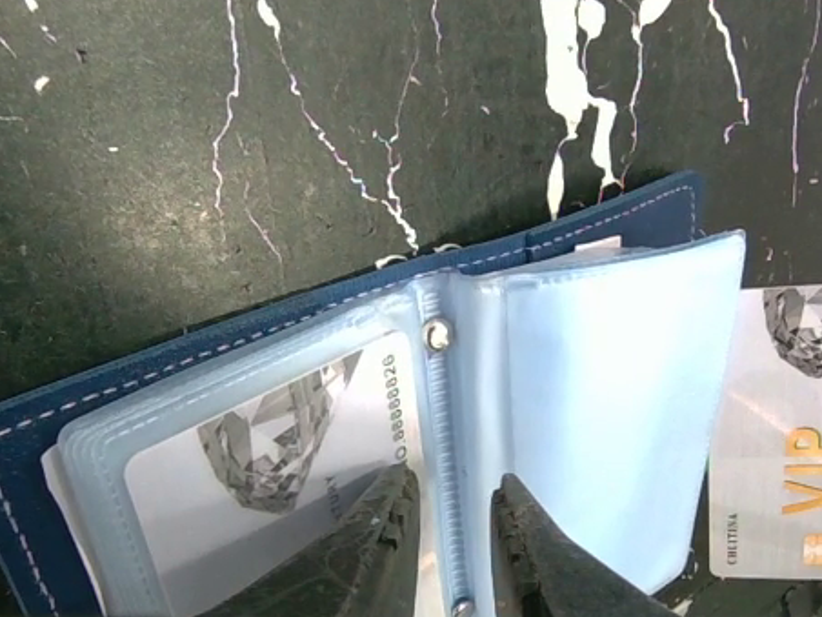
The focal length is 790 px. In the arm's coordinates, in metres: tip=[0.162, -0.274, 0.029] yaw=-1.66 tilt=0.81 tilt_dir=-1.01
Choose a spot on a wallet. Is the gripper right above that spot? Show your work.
Wallet: at (517, 354)
Spot straight below the gripper: (430, 468)
Error right in the image ~ 0.014 m
Error up in the image ~ 0.023 m
Image right, in the arm's axes = (cos(yaw), sin(yaw)) = (cos(-1.66), sin(-1.66)) = (-0.089, -0.996)
Image up, in the arm's axes = (-sin(yaw), cos(yaw)) = (0.996, -0.089)
Move = error right * image right + error up * image up = 0.014 * (-0.089, -0.996) + 0.023 * (0.996, -0.089) = (0.022, -0.016) m
Goal = tip + move = (0.162, -0.274) + (0.022, -0.016) = (0.184, -0.290) m
Length of the move = sqrt(0.022**2 + (-0.016)**2) = 0.027 m
Lined up (within 0.02 m)? 0.027 >= 0.02, so no
